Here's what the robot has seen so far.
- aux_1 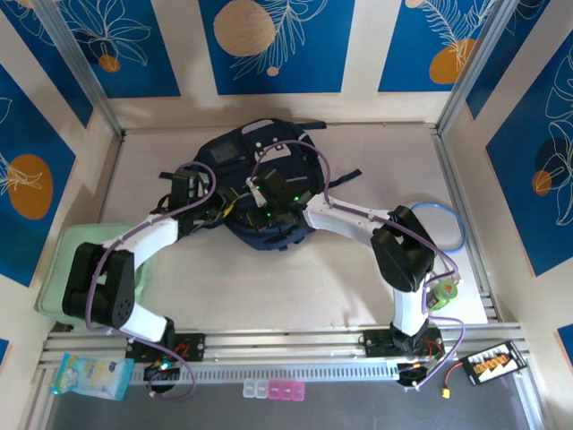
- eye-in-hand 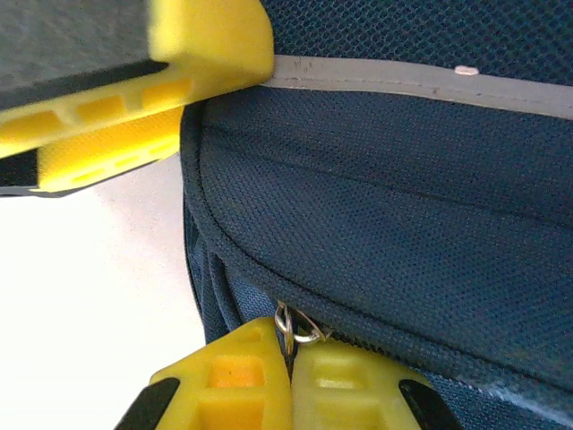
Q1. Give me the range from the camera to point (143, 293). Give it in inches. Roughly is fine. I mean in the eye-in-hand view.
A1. 9

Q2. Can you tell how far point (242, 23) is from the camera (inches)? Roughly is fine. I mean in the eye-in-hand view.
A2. 3

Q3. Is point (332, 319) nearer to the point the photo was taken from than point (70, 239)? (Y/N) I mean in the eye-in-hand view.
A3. Y

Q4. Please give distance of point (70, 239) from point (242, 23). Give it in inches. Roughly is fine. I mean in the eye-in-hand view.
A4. 9

